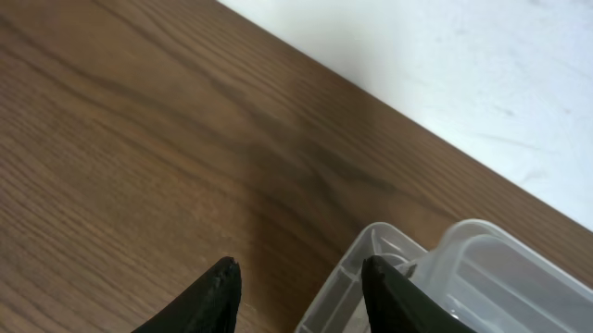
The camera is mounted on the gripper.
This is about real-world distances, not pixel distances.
- the point at <481, 79> to the point at <147, 54> straight line: 269mm.
- the point at <107, 87> distance to camera: 239mm.
- camera range to the point at <481, 79>: 218mm.
- the point at <337, 139> to the point at <208, 84> dist: 121mm.
- the point at <522, 87> depth (from camera): 206mm.
